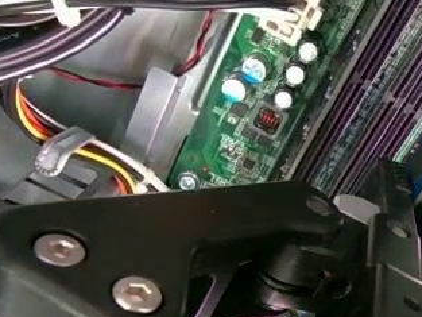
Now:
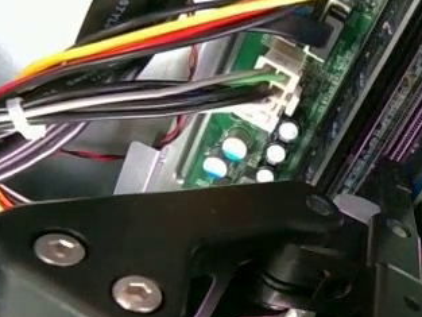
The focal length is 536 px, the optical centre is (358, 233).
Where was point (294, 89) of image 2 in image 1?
[317, 4]
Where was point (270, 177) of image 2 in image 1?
[288, 102]
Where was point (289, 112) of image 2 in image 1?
[311, 27]
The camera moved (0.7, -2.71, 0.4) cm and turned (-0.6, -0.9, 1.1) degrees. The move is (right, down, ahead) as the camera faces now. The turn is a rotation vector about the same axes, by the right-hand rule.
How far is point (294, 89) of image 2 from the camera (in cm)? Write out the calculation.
In image 1: (317, 4)
Lens distortion: small
Corrected for the turn = (317, 4) rotated by (0.6, 0.9, -1.1) degrees = (321, -2)
Disparity in y = -2 - 89 = -91 px
Pixels from centre = -2 - 233 = -235 px
Depth = (focal length * move down - pixels from centre * move ahead) / disparity = (536 * (-2.71) - (-235) * 0.4) / (-91) = (-1452.56 - (-94)) / (-91) = -1358.56 / (-91) = 14.9 cm
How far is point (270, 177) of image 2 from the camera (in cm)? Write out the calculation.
In image 1: (288, 102)
Lens distortion: small
Corrected for the turn = (288, 102) rotated by (0.6, 0.9, -1.1) degrees = (294, 98)
Disparity in y = 98 - 177 = -79 px
Pixels from centre = 98 - 233 = -135 px
Depth = (focal length * move down - pixels from centre * move ahead) / disparity = (536 * (-2.71) - (-135) * 0.4) / (-79) = (-1452.56 - (-54)) / (-79) = -1398.56 / (-79) = 17.7 cm
